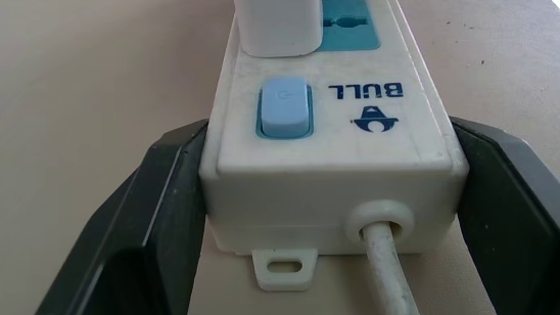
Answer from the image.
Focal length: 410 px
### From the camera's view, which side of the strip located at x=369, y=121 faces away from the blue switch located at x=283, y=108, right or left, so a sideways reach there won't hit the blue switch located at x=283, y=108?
right

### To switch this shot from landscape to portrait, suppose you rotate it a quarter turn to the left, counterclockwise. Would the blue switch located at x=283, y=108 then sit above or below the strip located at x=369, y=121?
below

